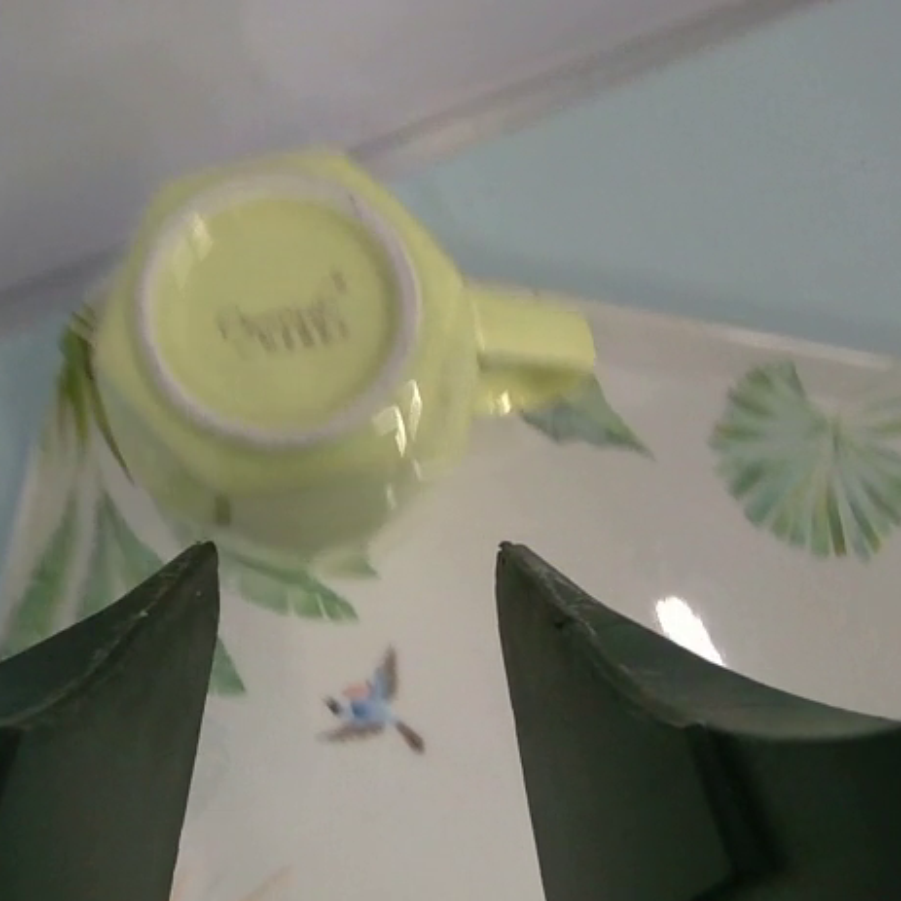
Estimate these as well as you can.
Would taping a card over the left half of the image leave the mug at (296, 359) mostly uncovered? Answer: no
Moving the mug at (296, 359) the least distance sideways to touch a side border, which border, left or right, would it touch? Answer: left
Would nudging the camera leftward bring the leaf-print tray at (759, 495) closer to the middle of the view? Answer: no
